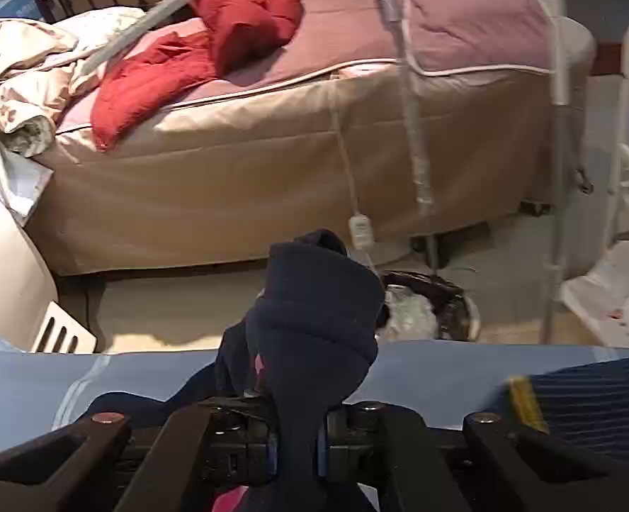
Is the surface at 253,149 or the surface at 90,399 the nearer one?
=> The surface at 90,399.
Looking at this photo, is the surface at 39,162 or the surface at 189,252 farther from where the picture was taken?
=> The surface at 189,252.
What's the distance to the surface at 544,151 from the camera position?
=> 117.0 centimetres.
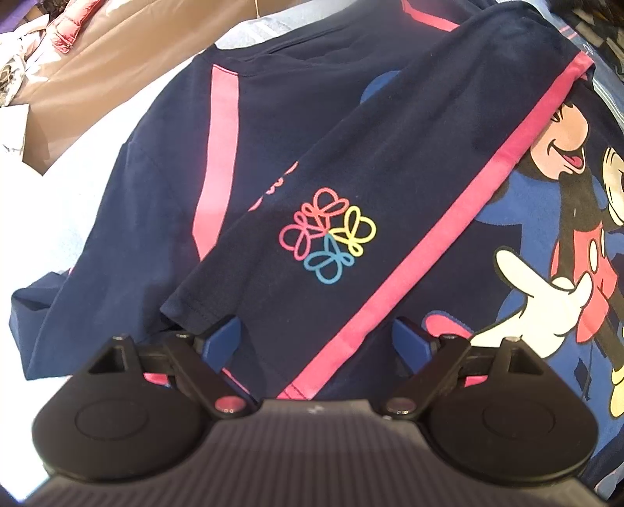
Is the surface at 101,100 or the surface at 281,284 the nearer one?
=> The surface at 281,284.
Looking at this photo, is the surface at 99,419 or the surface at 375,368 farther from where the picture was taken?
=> The surface at 375,368.
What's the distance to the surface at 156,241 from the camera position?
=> 15.7 centimetres.
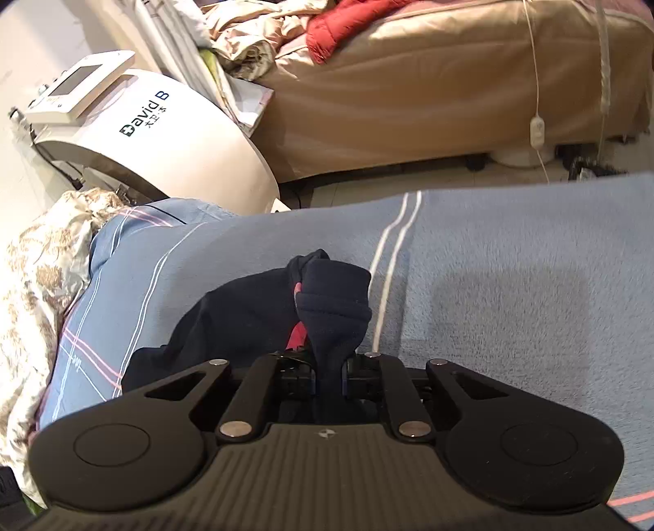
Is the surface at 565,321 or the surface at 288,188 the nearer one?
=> The surface at 565,321.
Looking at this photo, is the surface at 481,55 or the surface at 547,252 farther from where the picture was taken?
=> The surface at 481,55.
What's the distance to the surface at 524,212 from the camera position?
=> 19.4 centimetres.
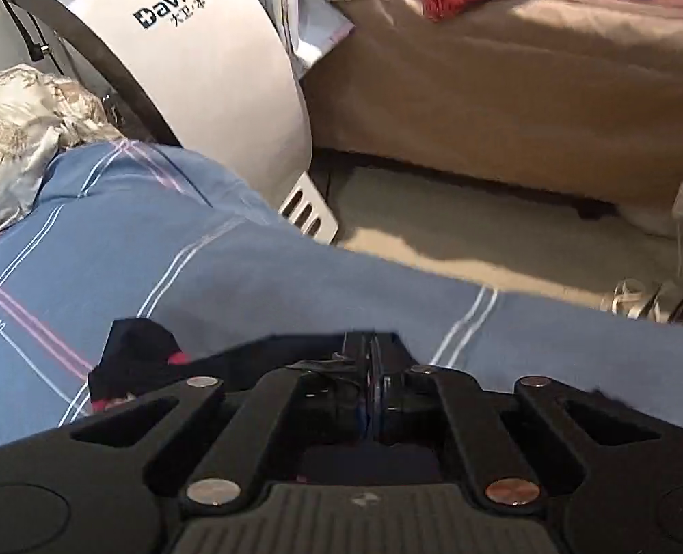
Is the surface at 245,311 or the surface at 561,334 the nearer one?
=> The surface at 561,334.
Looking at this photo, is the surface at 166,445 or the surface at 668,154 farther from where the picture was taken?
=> The surface at 668,154.
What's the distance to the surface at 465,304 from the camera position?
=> 44.3 centimetres.
